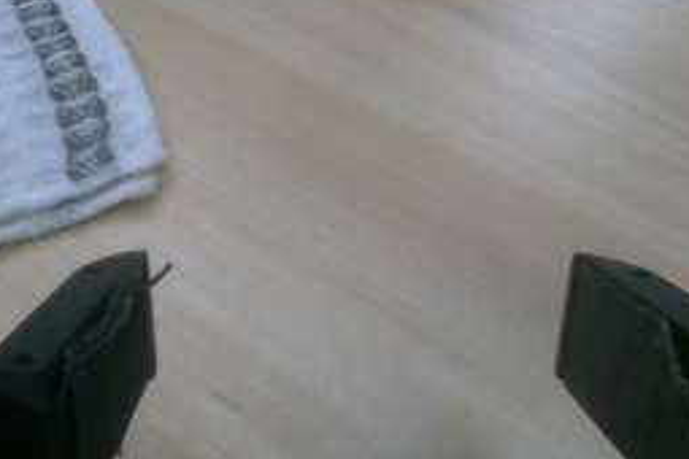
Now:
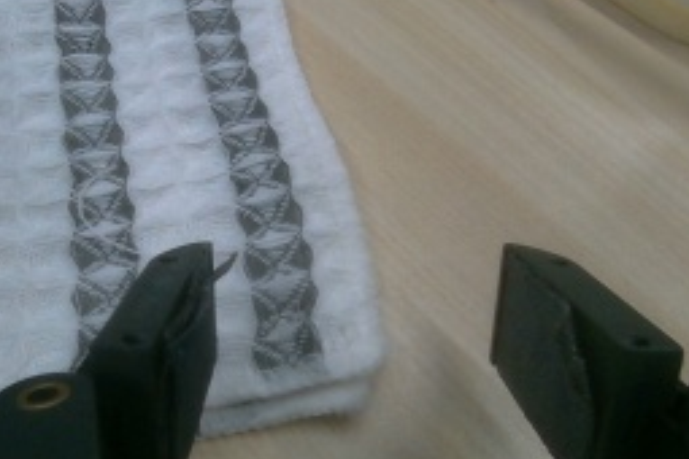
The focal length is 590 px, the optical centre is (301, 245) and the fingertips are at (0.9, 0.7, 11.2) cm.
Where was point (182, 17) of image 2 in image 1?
out of view
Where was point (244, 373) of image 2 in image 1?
[61, 184]
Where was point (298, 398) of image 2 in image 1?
[103, 193]
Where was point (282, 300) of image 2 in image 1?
[87, 139]
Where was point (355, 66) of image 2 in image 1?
out of view
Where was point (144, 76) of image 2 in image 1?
out of view
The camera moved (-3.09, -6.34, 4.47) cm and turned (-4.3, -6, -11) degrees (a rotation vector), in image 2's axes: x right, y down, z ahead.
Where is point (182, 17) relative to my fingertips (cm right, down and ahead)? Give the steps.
In image 1: out of view, so can't triangulate
Estimated depth ≈ 16.2 cm
Right of the camera = (x - centre x) · depth / focal length = (182 - 301) · 16.2 / 590 = -3.3 cm
Down from the camera = (y - centre y) · depth / focal length = (17 - 245) · 16.2 / 590 = -6.3 cm
Offset = (right, down, depth) - fingertips = (-3.3, -6.3, 16.2) - (0.9, 0.7, 11.2) = (-4.2, -7.0, 5.0) cm
If I closed now, would that point be between the fingertips? no
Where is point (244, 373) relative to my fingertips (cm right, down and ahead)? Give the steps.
In image 1: (61, 184)
Lens distortion: small
Without the rotation = (61, 184) rotated by (4.3, 6, 11) degrees = (147, 104)
Parallax in y = 104 - 373 = -269 px
Pixels from centre = 104 - 245 = -141 px
Depth = (focal length · move down - pixels from centre · move ahead) / parallax = (590 · (-6.34) - (-141) · 4.47) / (-269) = (-3740.6 - (-630.27)) / (-269) = -3110.33 / (-269) = 11.6 cm
Right of the camera = (x - centre x) · depth / focal length = (244 - 301) · 11.6 / 590 = -1.1 cm
Down from the camera = (y - centre y) · depth / focal length = (373 - 245) · 11.6 / 590 = 2.5 cm
Offset = (right, down, depth) - fingertips = (-1.1, 2.5, 11.6) - (0.9, 0.7, 11.2) = (-2.0, 1.8, 0.4) cm
If I closed now, would that point be between the fingertips? no
